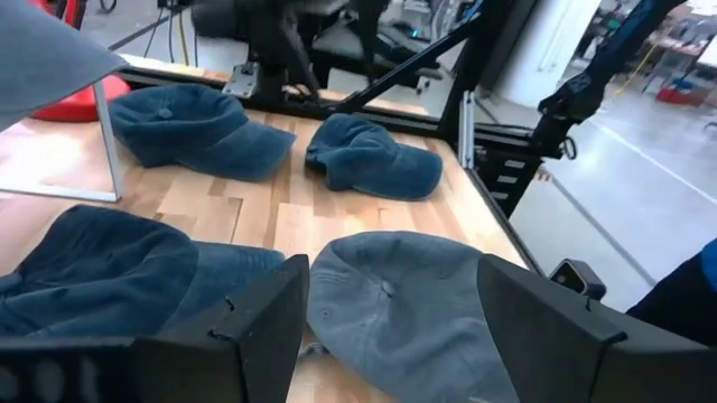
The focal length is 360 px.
How far off is the surface at column 561, row 101 from whoever took this picture? Reply in plain English.
Seen from the camera, the surface at column 561, row 101 lies at a depth of 74.9 cm.
The surface at column 119, row 150 is less than 60 cm from camera, true? (yes/no)
Yes
How much more remote from the camera is the surface at column 376, row 273 than the surface at column 134, row 273? Reply in plain English.
Behind the surface at column 134, row 273, at a greater camera distance, sits the surface at column 376, row 273, by 10.3 cm.
Find the depth of the surface at column 77, row 149. Reply in plain English.
The camera's distance to the surface at column 77, row 149 comes out to 46.5 cm.
what is distance of the surface at column 197, row 331 to the camera
Reply in plain English.
From the look of it, the surface at column 197, row 331 is 6.1 cm from the camera.
Where along the depth axis is the surface at column 260, row 61, counting from the camera? Reply in plain English.
The camera depth at the surface at column 260, row 61 is 65.4 cm.
Using depth, how far is the surface at column 197, row 331 from the surface at column 260, row 61? Reply in plain English.
The distance from the surface at column 197, row 331 to the surface at column 260, row 61 is 67.5 cm.
